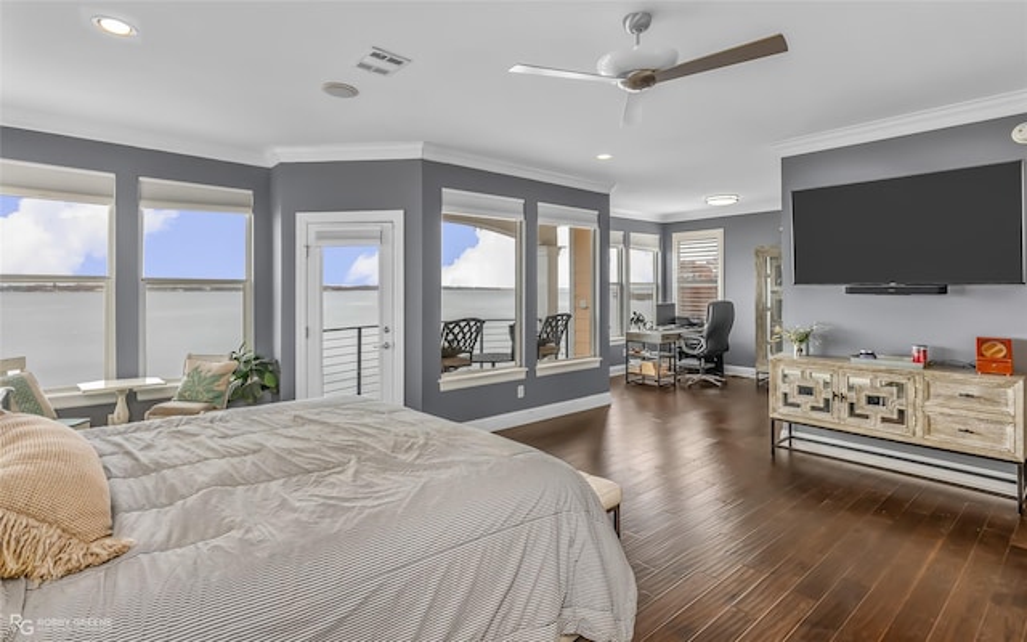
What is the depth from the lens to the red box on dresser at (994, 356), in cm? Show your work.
Edges: (993, 337), (993, 374)
Real span parallel to the image plane: about 24.1 cm
Span in the image = 374 - 337 = 37 px
Focal length: about 530 px
Distance from the camera = focal length * real span / span in the image = 530 * 24.1 / 37 = 345.2 cm
